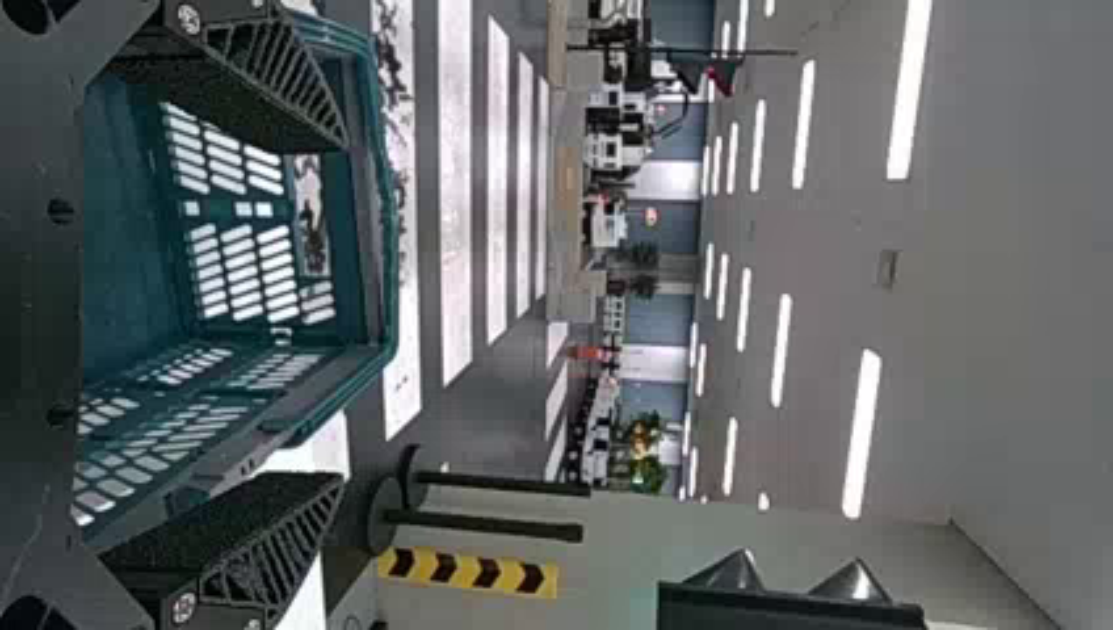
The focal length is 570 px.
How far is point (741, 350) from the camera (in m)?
8.305
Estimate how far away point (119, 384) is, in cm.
32.9
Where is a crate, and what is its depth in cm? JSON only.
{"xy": [198, 242], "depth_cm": 38.5}
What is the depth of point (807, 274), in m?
5.502
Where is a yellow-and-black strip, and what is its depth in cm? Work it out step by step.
Pixel: (418, 565)
Edges: (379, 561), (558, 583)
Span in the image = sqrt((558 - 379)**2 + (583 - 561)**2) = 180 px
Actual span ~ 78.8 cm
Distance = focal length * actual span / span in the image = 570 * 78.8 / 180 = 249.5 cm
